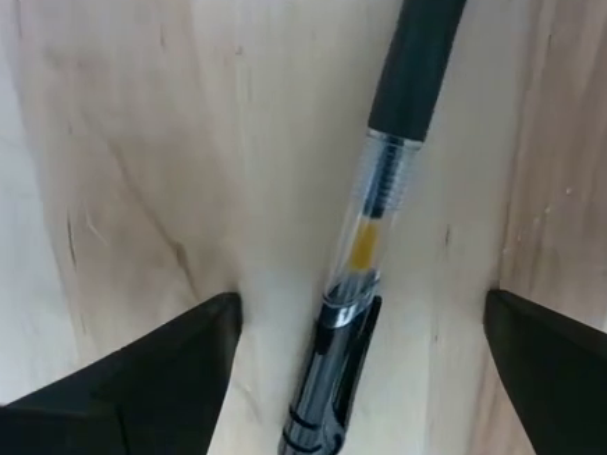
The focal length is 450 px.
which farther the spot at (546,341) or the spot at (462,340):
The spot at (462,340)
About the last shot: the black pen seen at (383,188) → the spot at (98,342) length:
7cm
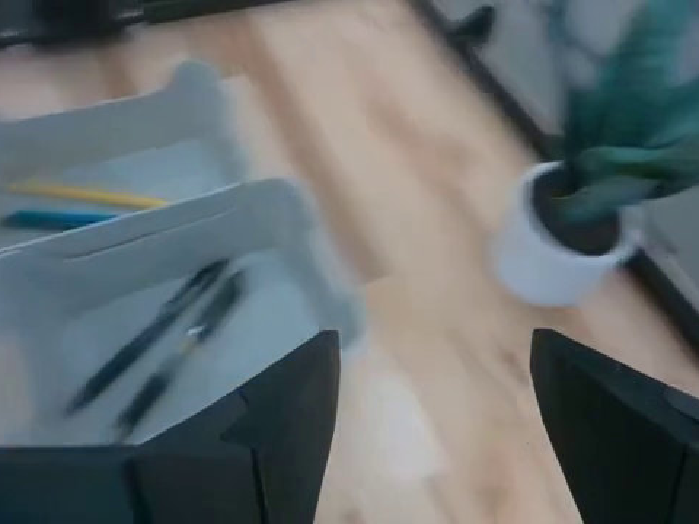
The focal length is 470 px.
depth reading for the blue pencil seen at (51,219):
39cm
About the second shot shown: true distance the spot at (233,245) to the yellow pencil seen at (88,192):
14cm
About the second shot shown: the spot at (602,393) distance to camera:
7cm
